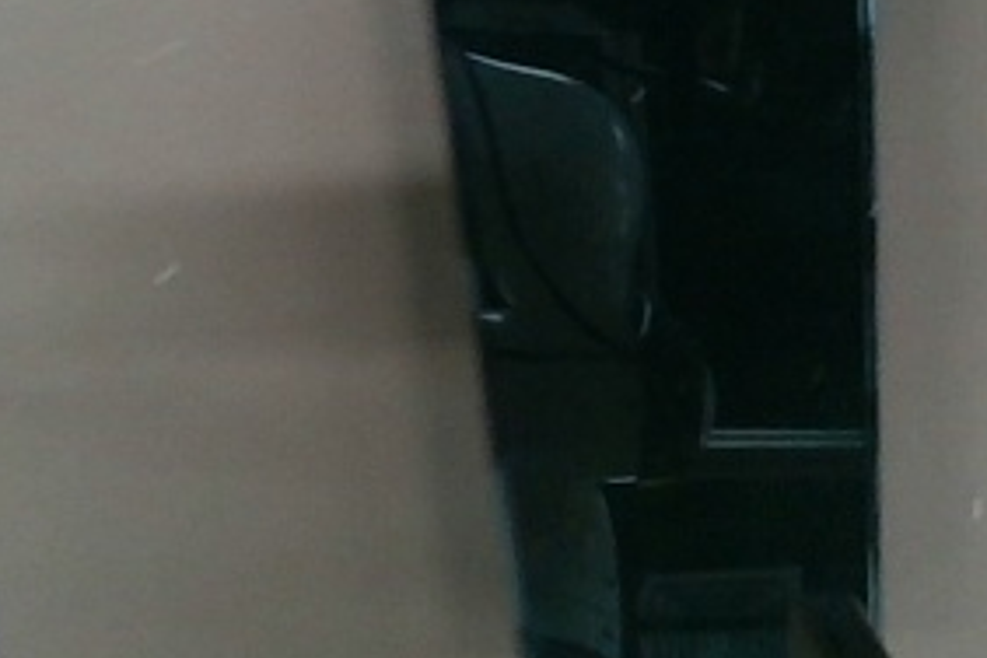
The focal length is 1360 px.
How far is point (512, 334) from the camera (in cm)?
24.4
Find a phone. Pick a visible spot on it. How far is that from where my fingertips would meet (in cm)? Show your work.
Where the fingertips would meet: pixel (402, 624), depth ~ 16.4 cm
Phone: pixel (659, 64), depth ~ 22.4 cm
Forward = object depth - fingertip depth = 22.4 - 16.4 = 6.0 cm
Right of the fingertips ~ 3.8 cm
Down from the fingertips ~ -7.1 cm
Straight-line distance = sqrt(forward**2 + right**2 + down**2) = sqrt(6.0**2 + 3.8**2 + (-7.1)**2) = 10.0 cm
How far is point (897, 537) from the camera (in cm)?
26.8
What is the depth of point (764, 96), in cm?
22.5
